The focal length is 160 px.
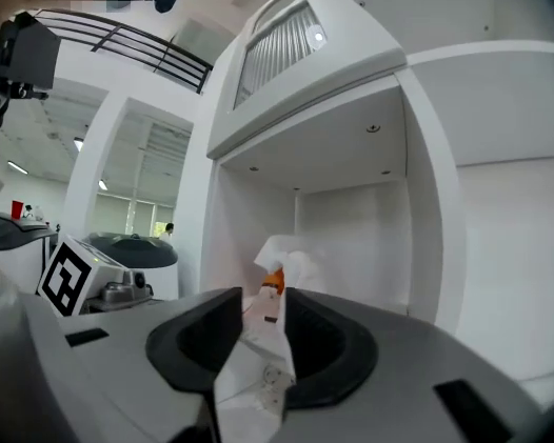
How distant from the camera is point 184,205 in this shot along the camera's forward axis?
3.875 ft

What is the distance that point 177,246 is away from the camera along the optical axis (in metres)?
1.164

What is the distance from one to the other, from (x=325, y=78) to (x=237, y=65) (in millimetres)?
290

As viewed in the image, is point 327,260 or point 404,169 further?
point 327,260

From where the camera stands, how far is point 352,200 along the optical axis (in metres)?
0.331

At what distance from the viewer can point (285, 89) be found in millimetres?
138

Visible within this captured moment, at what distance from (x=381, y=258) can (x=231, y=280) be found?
0.282 m

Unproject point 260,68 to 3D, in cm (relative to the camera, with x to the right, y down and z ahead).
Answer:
(-2.2, -25.1, 19.7)

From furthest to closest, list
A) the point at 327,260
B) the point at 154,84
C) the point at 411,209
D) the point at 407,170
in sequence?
the point at 154,84 → the point at 327,260 → the point at 411,209 → the point at 407,170

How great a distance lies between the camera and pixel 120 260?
1.600 ft

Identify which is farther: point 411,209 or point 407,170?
point 411,209

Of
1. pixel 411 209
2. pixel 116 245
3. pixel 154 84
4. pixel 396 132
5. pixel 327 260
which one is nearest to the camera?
pixel 396 132

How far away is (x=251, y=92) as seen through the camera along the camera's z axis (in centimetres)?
20.0

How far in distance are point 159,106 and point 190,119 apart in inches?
14.41

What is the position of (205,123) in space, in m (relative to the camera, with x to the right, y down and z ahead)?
(-0.619, -0.867, 1.177)

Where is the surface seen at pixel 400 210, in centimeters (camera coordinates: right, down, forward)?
(23.6, -1.7, 26.5)

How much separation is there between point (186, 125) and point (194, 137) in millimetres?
344

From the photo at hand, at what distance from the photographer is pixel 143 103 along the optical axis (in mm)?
1061

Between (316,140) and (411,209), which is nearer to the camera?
(316,140)

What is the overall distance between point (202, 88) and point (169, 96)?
628 millimetres

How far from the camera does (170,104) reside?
1.240 metres

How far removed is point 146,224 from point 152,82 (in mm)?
5660

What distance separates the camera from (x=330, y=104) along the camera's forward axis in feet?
0.408
